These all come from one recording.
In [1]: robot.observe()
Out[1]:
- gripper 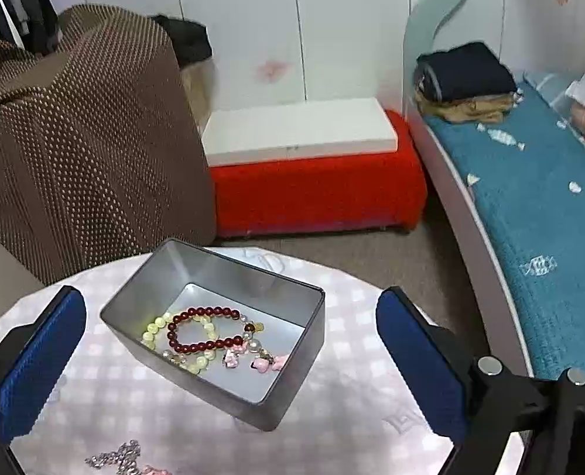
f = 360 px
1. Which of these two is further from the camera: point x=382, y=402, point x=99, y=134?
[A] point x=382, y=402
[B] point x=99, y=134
B
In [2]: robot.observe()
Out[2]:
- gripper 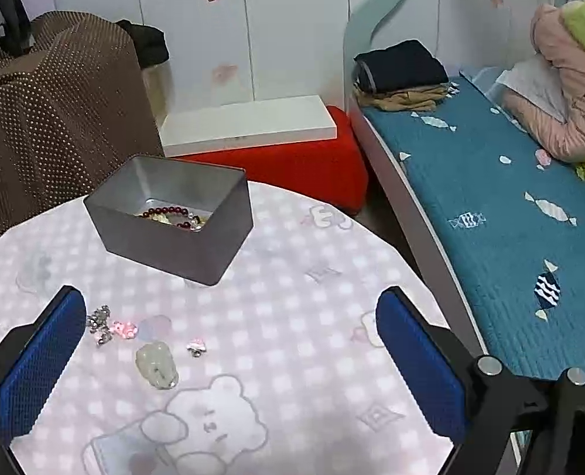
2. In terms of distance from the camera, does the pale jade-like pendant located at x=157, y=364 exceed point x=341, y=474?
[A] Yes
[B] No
A
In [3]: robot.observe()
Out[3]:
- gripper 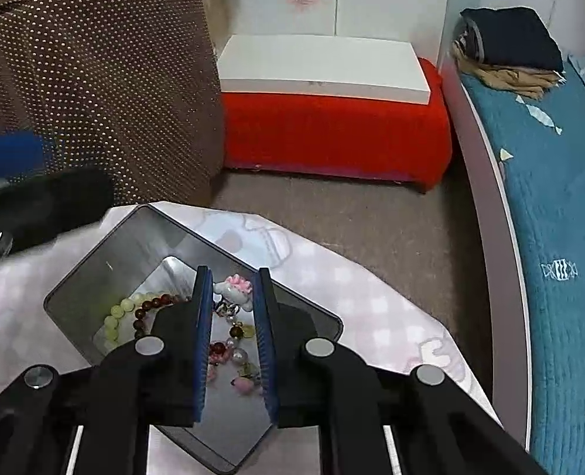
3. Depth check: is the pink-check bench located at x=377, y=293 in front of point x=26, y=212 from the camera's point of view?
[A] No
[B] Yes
A
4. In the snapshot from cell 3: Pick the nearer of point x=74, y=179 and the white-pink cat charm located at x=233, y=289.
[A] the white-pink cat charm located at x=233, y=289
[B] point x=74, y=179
B
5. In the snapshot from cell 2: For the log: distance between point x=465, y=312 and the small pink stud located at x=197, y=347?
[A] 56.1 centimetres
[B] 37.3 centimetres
A
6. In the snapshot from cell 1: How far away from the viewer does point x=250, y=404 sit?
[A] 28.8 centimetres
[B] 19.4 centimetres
B
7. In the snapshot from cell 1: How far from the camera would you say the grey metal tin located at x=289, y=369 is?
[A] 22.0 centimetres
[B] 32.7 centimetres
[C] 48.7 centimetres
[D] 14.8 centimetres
A
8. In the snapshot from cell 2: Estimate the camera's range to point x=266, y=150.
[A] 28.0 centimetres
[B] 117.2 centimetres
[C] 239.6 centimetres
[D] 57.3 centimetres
B
